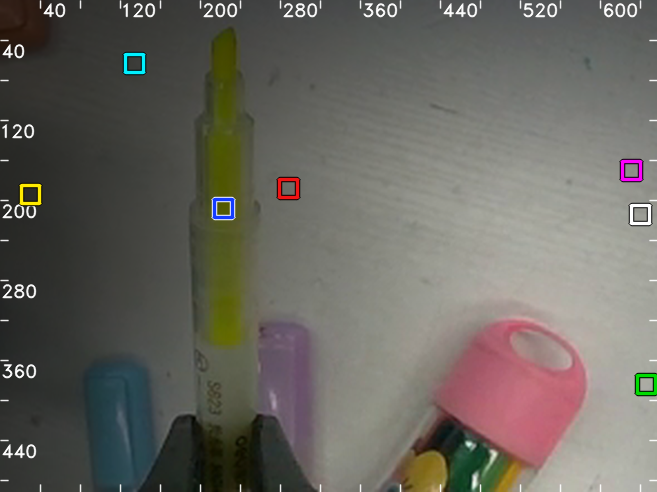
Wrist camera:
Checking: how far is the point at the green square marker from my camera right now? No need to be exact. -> 323 mm.
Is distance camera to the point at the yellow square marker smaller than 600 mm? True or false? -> True.
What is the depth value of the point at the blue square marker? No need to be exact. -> 112 mm.
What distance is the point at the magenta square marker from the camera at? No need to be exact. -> 325 mm.
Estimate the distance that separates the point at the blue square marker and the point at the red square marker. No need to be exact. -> 217 mm.
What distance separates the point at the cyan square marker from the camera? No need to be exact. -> 332 mm.
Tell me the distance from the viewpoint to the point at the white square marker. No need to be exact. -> 324 mm.
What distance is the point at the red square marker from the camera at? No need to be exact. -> 328 mm.
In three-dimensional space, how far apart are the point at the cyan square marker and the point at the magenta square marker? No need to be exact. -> 185 mm.
